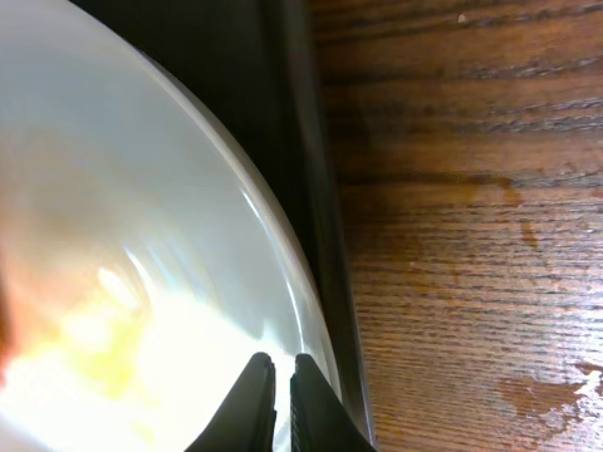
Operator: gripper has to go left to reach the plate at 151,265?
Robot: yes
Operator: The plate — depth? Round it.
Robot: 4 inches
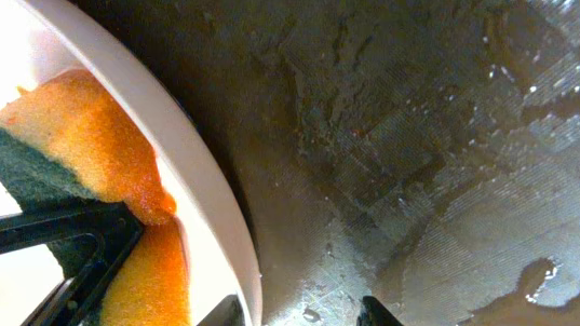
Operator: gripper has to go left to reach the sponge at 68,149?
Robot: yes
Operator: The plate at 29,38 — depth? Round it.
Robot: 4 inches
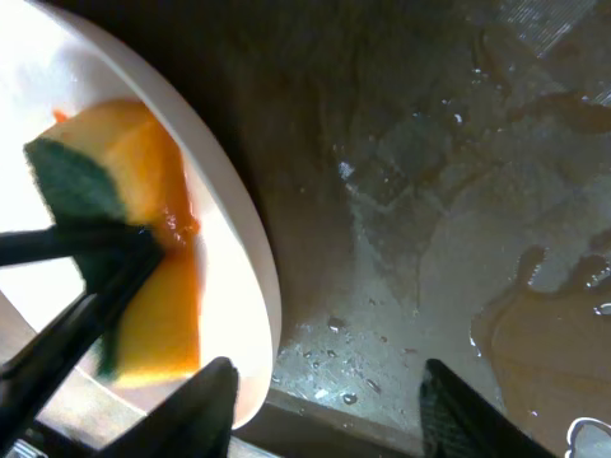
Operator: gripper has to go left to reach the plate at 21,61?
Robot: yes
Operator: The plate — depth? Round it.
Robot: 6 inches
